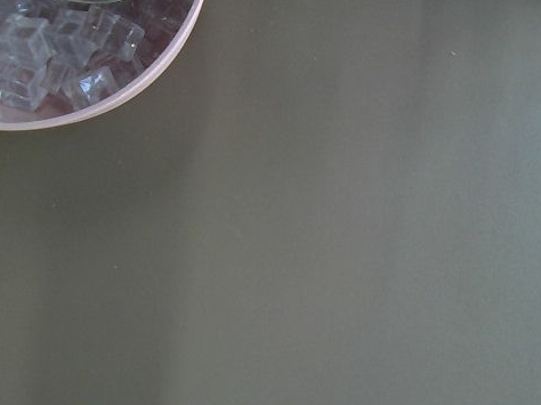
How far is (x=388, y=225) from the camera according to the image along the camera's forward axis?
35.6cm

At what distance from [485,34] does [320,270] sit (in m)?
0.195

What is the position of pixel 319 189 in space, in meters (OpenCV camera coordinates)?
(0.033, -0.008, 0.354)

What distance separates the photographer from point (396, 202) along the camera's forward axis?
0.356 meters

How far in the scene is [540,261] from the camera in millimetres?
359

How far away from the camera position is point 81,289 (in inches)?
13.79

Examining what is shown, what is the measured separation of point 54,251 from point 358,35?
0.249 metres

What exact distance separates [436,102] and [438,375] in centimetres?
18.6

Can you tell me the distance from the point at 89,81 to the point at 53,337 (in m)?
0.172

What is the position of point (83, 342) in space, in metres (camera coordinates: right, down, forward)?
(-0.124, 0.093, 0.351)

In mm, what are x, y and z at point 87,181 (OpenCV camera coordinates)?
(-121, -14, 350)

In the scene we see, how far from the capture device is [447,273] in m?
0.357

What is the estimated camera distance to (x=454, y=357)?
35.8 centimetres

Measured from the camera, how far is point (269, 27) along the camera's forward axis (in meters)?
0.352

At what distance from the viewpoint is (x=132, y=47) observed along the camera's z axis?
0.968ft

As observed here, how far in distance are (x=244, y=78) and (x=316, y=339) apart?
182 millimetres

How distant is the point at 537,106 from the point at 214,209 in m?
0.230

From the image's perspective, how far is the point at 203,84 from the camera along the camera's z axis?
351 mm
